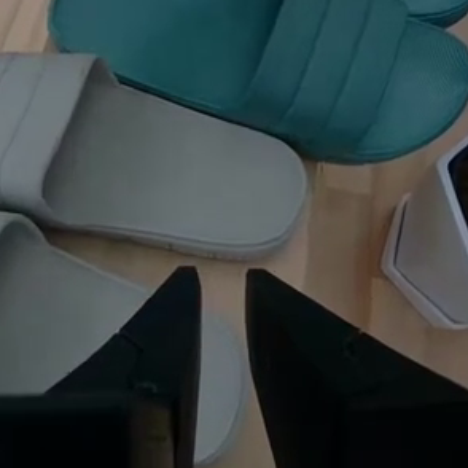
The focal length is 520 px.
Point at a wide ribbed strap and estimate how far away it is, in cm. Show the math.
Location: (322, 77)
Edges: (271, 36), (388, 80)
Size in pixels = sqrt((388 - 271)**2 + (80 - 36)**2) = 125 px
Physical size ~ 7.5 cm
Distance from the camera = focal length * physical size / size in pixels = 520 * 7.5 / 125 = 31.2 cm
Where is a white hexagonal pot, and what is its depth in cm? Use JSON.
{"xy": [467, 295], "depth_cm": 34.8}
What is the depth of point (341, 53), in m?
0.29
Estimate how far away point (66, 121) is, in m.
0.28
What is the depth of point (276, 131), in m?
0.30
